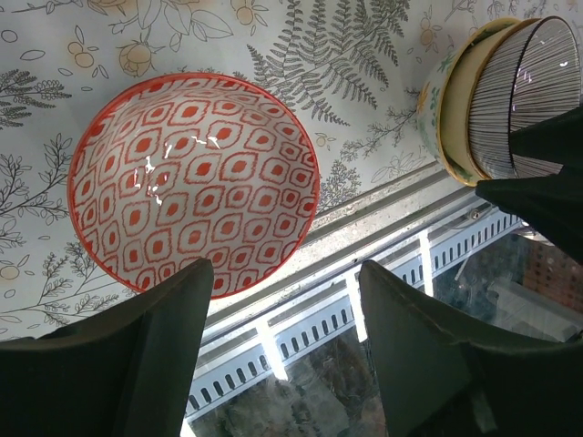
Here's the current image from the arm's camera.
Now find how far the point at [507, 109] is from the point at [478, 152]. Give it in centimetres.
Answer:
That's roughly 3.5 centimetres.
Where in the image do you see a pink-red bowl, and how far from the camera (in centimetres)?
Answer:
[192, 182], 21.4 centimetres
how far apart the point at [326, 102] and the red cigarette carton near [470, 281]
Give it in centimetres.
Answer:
I can't tell, because I don't see any red cigarette carton.
